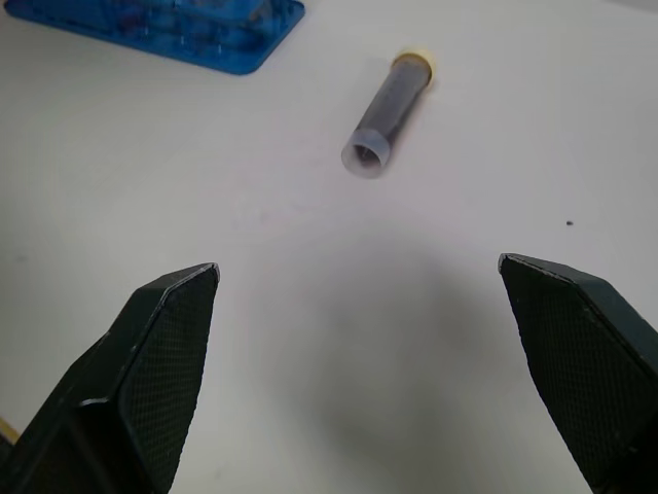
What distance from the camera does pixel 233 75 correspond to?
0.316m

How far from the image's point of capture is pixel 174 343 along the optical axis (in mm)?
73

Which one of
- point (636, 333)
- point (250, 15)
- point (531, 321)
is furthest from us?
point (250, 15)

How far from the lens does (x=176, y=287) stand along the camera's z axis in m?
0.076

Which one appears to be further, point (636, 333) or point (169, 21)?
point (169, 21)

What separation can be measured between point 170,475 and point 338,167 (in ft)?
0.681

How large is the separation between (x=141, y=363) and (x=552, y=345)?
74 mm

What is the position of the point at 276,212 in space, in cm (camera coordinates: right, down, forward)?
(-2.9, -2.0, 23.2)

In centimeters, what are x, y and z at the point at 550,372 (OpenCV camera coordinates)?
(4.4, 2.4, 7.9)

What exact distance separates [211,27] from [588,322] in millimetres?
324

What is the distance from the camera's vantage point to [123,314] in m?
0.068

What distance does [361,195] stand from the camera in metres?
0.241

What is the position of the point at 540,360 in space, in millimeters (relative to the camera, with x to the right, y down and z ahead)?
(44, 23, 83)

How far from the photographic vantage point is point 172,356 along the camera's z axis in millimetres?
71

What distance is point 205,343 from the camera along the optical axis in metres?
0.091

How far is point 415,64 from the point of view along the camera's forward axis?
0.280m

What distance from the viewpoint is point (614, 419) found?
62mm

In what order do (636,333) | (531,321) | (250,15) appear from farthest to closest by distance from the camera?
(250,15) → (531,321) → (636,333)

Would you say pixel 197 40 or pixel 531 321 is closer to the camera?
pixel 531 321

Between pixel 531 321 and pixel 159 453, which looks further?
pixel 531 321

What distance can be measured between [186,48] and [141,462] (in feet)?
1.091
